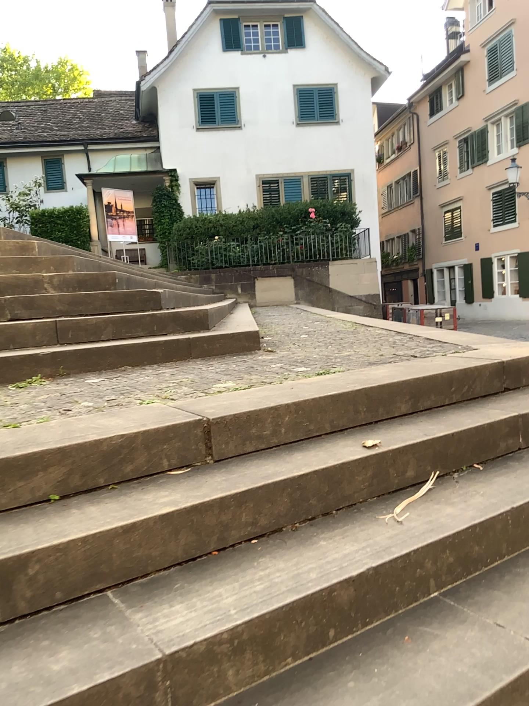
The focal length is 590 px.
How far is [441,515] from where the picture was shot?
1707mm

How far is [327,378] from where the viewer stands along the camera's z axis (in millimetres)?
2379

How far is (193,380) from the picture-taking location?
2.56m

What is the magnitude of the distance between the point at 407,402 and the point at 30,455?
1469mm

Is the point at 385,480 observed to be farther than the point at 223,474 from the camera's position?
Yes

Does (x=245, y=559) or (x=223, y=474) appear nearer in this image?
(x=245, y=559)

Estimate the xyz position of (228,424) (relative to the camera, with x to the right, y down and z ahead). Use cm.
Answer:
(-11, 26, 194)

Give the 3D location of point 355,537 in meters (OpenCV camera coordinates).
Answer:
(0.25, 0.52, 1.59)

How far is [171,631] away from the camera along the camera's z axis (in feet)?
3.94

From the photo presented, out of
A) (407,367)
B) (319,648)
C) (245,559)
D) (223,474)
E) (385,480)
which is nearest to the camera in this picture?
(319,648)

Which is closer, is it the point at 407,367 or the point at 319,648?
the point at 319,648

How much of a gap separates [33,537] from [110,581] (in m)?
0.21

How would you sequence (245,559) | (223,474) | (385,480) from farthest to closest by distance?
(385,480), (223,474), (245,559)

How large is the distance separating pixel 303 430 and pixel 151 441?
22.5 inches

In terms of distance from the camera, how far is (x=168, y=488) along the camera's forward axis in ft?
5.40

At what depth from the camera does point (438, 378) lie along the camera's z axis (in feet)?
8.21

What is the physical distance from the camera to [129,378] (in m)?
2.72

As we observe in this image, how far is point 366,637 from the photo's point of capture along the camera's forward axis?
1.39 m

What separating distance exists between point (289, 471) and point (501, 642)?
2.21 feet

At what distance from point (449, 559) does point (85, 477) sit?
40.8 inches

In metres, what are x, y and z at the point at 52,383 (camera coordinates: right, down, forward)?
(-0.95, 0.17, 2.66)

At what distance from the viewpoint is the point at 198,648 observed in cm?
118

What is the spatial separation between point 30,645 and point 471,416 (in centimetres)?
172
